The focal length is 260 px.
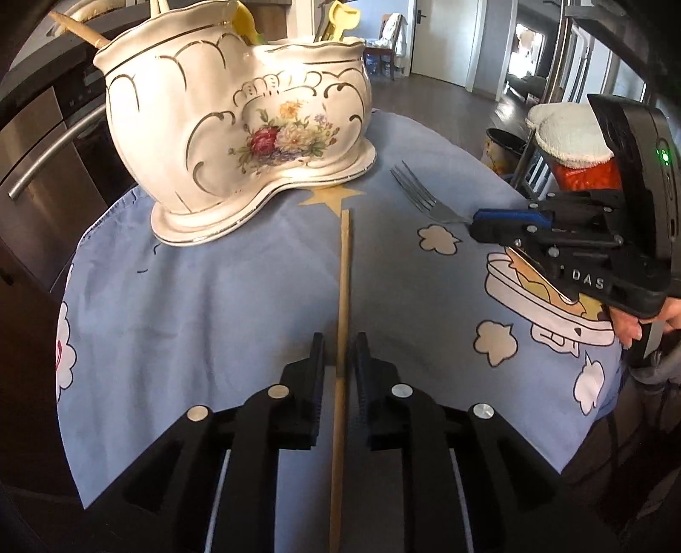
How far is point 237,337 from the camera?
128 millimetres

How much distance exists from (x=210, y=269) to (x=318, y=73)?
0.442 ft

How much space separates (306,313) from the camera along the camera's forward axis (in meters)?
0.137

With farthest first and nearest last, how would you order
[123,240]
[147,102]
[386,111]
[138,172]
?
[386,111]
[123,240]
[138,172]
[147,102]

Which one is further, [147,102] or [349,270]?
[349,270]

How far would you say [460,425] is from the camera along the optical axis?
66 mm

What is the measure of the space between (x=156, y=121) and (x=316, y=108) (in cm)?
8.7

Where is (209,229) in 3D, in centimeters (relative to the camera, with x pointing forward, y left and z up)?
(14.8, 8.0, 3.1)

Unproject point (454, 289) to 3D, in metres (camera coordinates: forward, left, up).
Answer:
(0.147, -0.070, -0.006)

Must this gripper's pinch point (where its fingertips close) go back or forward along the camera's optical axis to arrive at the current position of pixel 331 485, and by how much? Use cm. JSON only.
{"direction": "back", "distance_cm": 4.3}

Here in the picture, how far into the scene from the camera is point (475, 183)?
211 mm

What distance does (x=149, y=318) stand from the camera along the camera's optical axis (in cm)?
12.8

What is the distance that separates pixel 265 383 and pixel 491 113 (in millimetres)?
2983

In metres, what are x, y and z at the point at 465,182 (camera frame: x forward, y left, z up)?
(0.211, -0.119, 0.091)

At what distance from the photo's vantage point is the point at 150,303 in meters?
0.134

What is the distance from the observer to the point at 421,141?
0.823 feet

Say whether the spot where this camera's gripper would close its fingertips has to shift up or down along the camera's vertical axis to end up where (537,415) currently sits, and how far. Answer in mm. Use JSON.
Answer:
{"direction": "down", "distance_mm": 40}

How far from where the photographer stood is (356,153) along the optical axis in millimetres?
180

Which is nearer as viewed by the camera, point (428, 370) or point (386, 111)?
point (428, 370)

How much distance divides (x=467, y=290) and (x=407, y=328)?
49 mm

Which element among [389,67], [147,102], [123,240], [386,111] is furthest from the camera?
[389,67]

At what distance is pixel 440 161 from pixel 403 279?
0.157m

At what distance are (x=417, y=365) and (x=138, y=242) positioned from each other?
0.697ft

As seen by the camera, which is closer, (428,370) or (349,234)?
(428,370)

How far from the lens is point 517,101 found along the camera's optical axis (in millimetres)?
2671

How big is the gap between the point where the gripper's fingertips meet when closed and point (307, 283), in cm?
4.1

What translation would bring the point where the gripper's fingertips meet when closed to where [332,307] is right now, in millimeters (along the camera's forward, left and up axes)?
(9, 2, 20)
